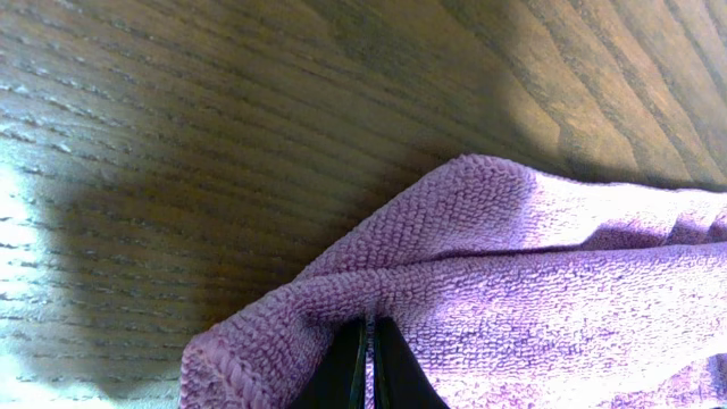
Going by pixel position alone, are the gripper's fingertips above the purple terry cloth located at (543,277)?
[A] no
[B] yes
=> [A]
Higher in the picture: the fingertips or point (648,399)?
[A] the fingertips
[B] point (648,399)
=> [A]
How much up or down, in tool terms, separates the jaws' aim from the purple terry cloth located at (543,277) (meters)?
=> 0.007 m up.
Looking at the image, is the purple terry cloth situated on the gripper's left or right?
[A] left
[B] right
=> [B]
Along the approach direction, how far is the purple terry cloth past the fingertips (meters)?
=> 0.015 m.
